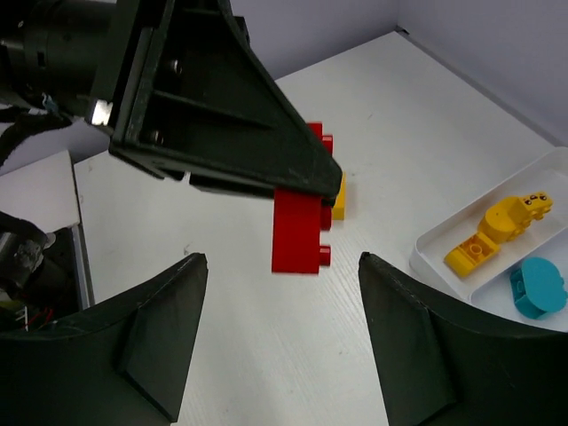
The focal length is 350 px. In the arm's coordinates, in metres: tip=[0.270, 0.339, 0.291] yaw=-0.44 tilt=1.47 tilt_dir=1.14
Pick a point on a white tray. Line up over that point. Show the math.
White tray: at (484, 288)
Where the gripper would land: (281, 260)
Gap right in the image ≈ 0.205 m
Gap up in the image ≈ 0.092 m, ignoring height (the point only appears below the landing spot because of the viewpoint)
Image right, in the arm's axes = (cos(yaw), sin(yaw)) = (cos(-0.44), sin(-0.44)) = (0.905, -0.426)
Image up, in the arm's axes = (-sin(yaw), cos(yaw)) = (0.426, 0.905)
Move = gap right × image right + gap up × image up = 0.205 × (0.905, -0.426) + 0.092 × (0.426, 0.905) = (0.225, -0.004) m
Goal = tip + move = (0.270, 0.339) + (0.225, -0.004) = (0.495, 0.335) m
Length of the move = √(0.225² + (-0.004)²) = 0.225 m
Lined up before the move (within 0.02 m)? 0.225 ≥ 0.02, so no
